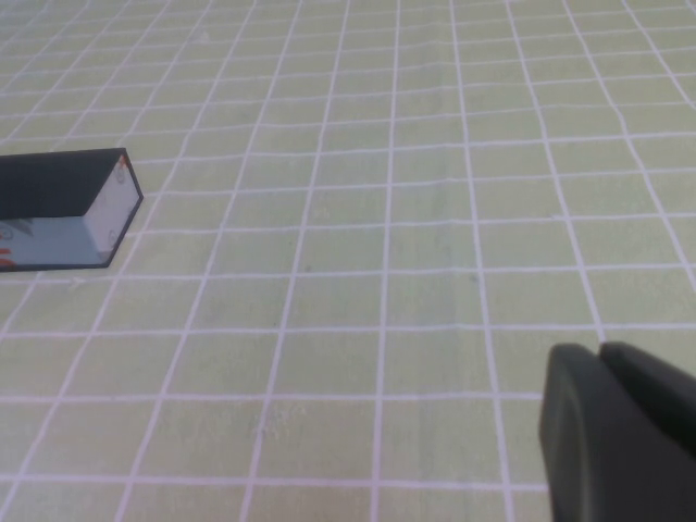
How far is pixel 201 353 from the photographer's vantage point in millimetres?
319

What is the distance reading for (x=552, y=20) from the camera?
0.586m

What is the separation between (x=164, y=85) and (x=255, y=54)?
87 mm

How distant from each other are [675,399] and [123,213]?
1.192 feet

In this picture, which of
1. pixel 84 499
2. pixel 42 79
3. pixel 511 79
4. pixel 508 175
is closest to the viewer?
pixel 84 499

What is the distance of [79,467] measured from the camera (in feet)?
0.910

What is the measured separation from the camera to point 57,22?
716 mm

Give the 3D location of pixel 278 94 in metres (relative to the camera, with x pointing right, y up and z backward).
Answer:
(-0.054, 0.145, -0.531)

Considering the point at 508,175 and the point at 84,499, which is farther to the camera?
the point at 508,175

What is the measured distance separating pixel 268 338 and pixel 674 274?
204 mm

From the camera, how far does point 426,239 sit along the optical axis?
1.213 ft

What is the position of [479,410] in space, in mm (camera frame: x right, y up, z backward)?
(56, -57, -279)

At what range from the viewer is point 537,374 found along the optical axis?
29.0cm

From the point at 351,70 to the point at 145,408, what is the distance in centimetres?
35.6

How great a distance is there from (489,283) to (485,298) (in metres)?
0.012

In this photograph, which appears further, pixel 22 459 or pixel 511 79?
pixel 511 79

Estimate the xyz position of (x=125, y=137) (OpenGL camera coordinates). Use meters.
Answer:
(-0.166, 0.104, -0.499)

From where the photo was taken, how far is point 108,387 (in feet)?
1.014

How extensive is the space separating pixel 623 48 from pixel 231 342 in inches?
15.99

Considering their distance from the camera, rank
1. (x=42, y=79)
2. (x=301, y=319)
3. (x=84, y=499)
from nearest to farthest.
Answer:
1. (x=84, y=499)
2. (x=301, y=319)
3. (x=42, y=79)

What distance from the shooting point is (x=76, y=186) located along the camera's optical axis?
0.372m

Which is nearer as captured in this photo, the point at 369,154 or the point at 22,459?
the point at 22,459

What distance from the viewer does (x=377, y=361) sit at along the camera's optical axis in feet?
0.999
